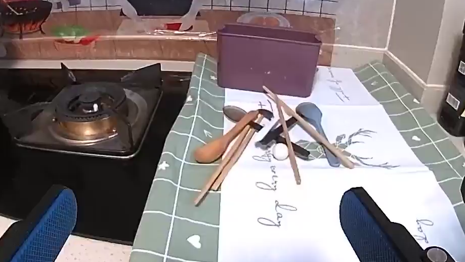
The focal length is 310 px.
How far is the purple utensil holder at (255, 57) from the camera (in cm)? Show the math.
True size ≈ 17.8 cm
Opposite edges: (218, 53), (316, 65)
Size in pixels = √((316 − 218)² + (65 − 53)²) = 99 px
Depth = focal length × true size ÷ size in pixels = 310 × 17.8 ÷ 99 = 55.7 cm
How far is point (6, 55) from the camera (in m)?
0.731
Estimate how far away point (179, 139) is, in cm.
41.4
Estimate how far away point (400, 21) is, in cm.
59.3
